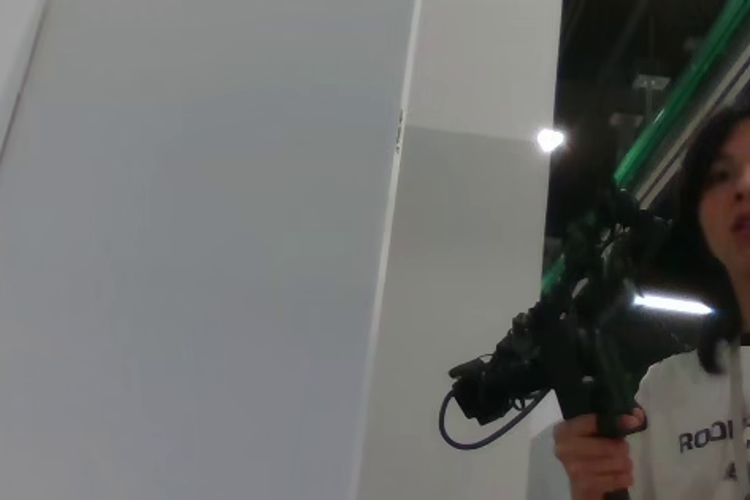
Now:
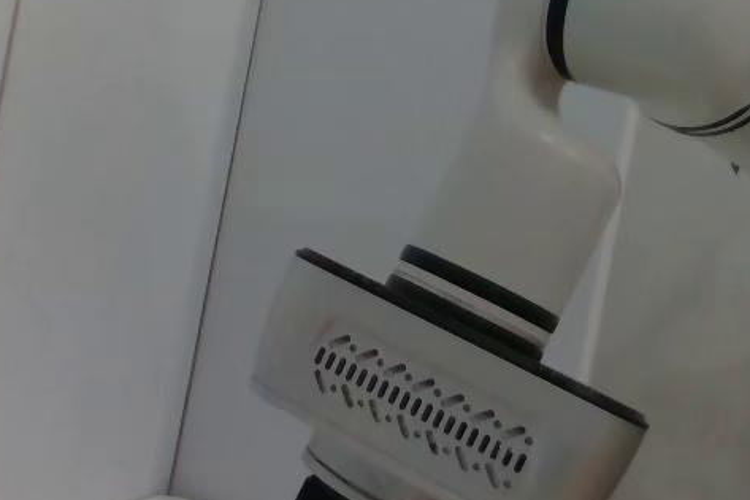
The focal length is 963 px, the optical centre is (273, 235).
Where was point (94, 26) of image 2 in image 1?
out of view
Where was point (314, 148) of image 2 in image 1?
[2, 489]
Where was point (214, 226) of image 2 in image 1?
out of view
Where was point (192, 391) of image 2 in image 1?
out of view
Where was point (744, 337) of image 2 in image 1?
out of view
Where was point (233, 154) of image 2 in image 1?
out of view
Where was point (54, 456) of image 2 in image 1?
out of view
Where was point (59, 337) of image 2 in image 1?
out of view
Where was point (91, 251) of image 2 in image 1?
out of view
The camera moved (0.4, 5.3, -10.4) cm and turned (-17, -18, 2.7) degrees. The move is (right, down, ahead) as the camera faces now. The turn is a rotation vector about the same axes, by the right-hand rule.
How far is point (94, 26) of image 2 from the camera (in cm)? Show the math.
In image 1: out of view, so can't triangulate
Estimated depth ≈ 76.7 cm
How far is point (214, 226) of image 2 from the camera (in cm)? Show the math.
In image 1: out of view, so can't triangulate
Estimated depth ≈ 103.1 cm
